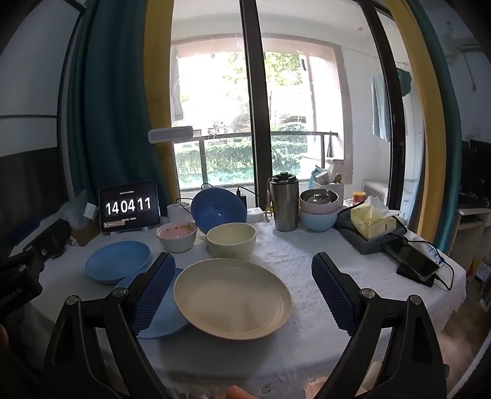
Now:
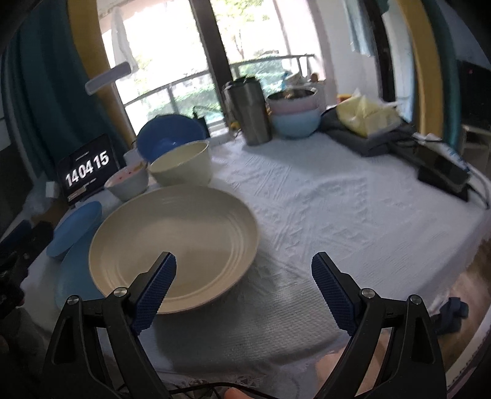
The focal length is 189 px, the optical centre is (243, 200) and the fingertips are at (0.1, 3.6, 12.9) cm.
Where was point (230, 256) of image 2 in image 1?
[274, 315]
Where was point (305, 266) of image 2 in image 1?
[316, 321]
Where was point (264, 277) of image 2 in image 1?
[292, 326]
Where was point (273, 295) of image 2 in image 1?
[297, 336]
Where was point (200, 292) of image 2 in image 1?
[252, 332]
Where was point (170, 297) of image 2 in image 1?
[229, 332]
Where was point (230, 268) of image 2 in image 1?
[274, 321]
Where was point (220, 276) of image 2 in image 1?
[267, 325]
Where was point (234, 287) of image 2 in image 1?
[275, 331]
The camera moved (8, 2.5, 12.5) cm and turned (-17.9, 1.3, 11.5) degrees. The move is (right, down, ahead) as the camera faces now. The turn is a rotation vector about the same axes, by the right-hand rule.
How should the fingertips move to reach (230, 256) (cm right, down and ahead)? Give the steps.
Match in image 1: (274, 315)
Lens distortion: too large to triangulate
Depth ≈ 18.3 cm
Right of the camera ≈ -1.3 cm
Down from the camera ≈ 5.6 cm
From the fingertips = (right, down, depth) - fingertips = (-1.3, 5.6, 18.3) - (0.1, 3.6, 12.9) = (-1.4, 2.0, 5.4) cm
Would closing now pinch that exact spot? no
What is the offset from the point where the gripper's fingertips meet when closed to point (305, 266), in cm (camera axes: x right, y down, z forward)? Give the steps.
Match in image 1: (316, 321)
Lens distortion: too large to triangulate
Depth ≈ 15.7 cm
Right of the camera ≈ 5.6 cm
Down from the camera ≈ 6.0 cm
From the fingertips = (right, down, depth) - fingertips = (5.6, 6.0, 15.7) - (0.1, 3.6, 12.9) = (5.5, 2.4, 2.8) cm
Would closing now pinch that exact spot? no
